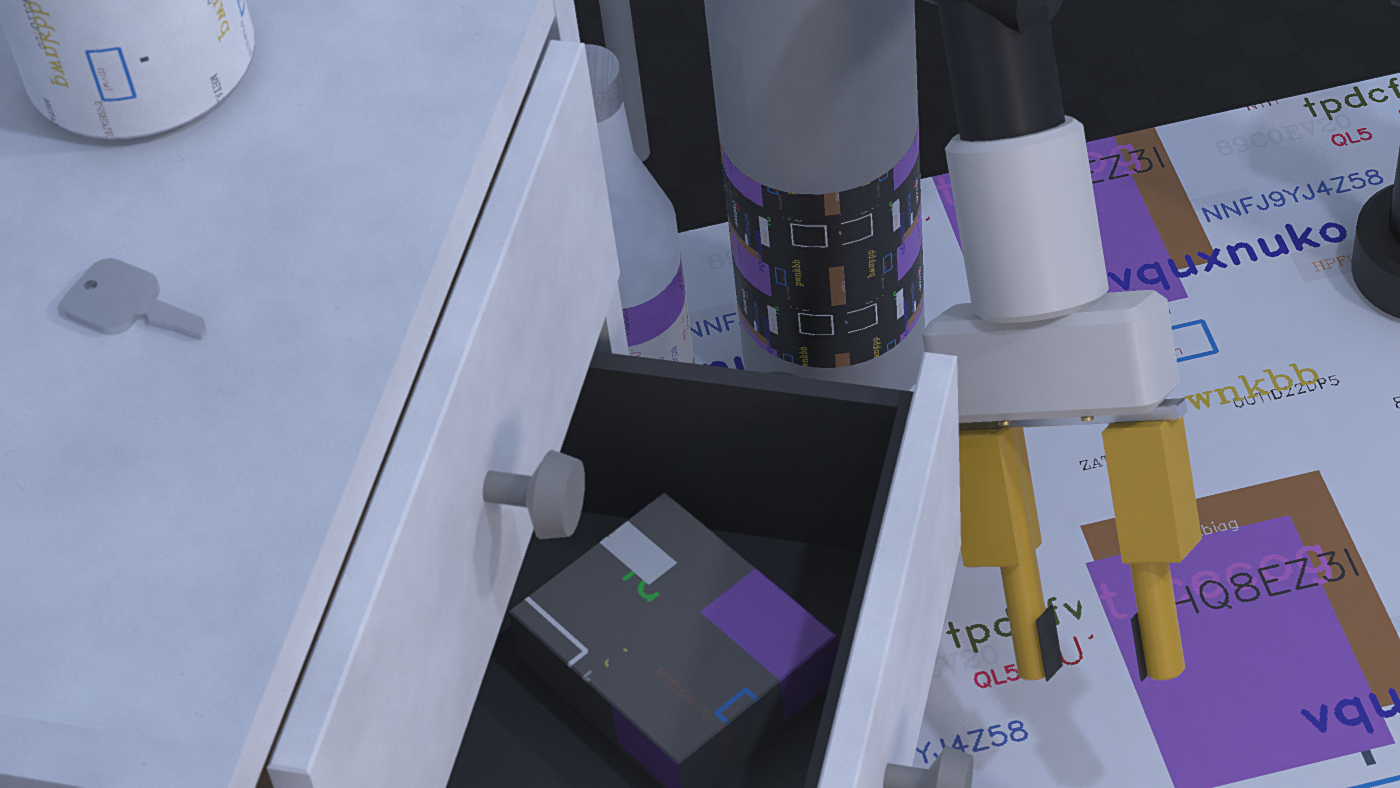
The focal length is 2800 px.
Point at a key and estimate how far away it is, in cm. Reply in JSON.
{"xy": [124, 301], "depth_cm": 82.8}
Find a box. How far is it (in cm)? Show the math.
Pixel: (675, 647)
Edges: (580, 556), (774, 734)
Size in the image = √((774 − 580)² + (734 − 556)²) = 263 px
Actual size ≈ 10.0 cm
Distance = focal length × actual size / size in the image = 2800 × 10.0 / 263 = 106.5 cm
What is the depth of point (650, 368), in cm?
103.0
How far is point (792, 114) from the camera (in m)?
1.169
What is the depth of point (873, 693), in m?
0.905
